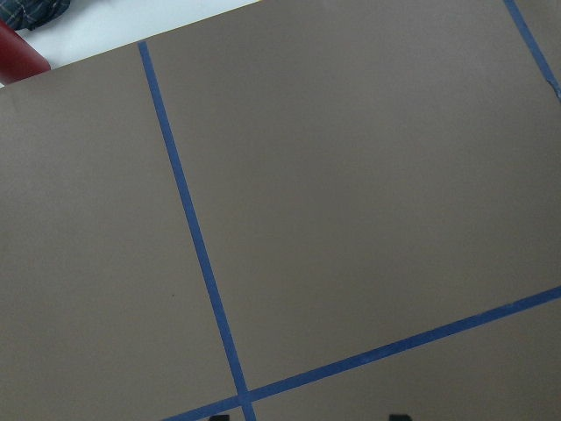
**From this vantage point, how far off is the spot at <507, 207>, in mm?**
401 mm

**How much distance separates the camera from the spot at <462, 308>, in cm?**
38.5 cm

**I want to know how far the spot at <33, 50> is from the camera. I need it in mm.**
523 mm

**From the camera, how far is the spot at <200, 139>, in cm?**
43.5 cm

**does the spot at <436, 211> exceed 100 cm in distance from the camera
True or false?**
false

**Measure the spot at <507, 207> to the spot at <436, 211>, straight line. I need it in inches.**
2.7 in

